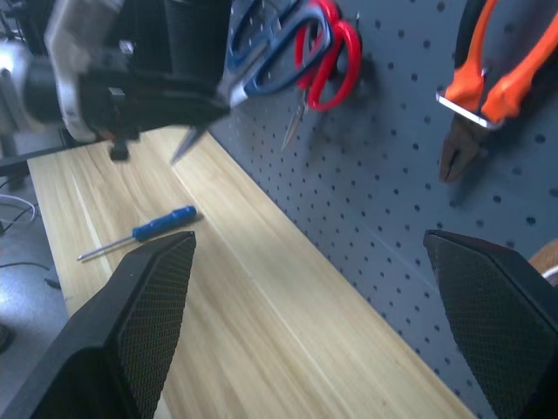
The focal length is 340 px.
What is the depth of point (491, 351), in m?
0.072
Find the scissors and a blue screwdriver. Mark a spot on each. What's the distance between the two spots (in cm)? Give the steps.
Scissors: at (312, 82), depth ≈ 30.6 cm
Blue screwdriver: at (177, 218), depth ≈ 42.7 cm
Offset in the image plane ≈ 20.2 cm
Depth offset = 42.7 - 30.6 = 12.1 cm
Total distance = √(offset in the image plane² + depth offset²) = √(20.2² + 12.1²) = 23.5 cm
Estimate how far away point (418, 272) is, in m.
0.299
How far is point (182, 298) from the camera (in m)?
0.090
